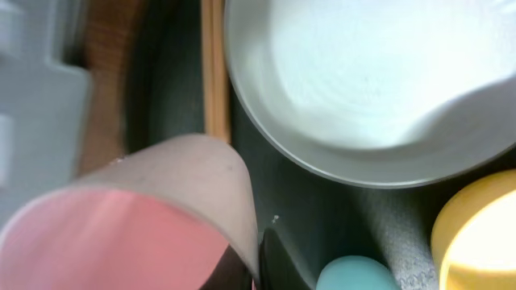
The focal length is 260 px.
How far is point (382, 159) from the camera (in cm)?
16.8
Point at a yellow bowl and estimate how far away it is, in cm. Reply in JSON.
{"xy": [482, 240], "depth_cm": 16.8}
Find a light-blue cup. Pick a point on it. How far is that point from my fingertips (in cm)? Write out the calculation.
Where the fingertips would meet: pixel (255, 240), depth ≈ 9.5 cm
Light-blue cup: pixel (353, 273), depth ≈ 16.8 cm
Forward = object depth − fingertip depth = 16.8 − 9.5 = 7.3 cm
Right of the fingertips ≈ 6.3 cm
Down from the fingertips ≈ 4.9 cm
Straight-line distance = √(forward² + right² + down²) = √(7.3² + 6.3² + 4.9²) = 10.8 cm
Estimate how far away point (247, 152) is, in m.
0.197
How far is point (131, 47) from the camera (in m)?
0.204
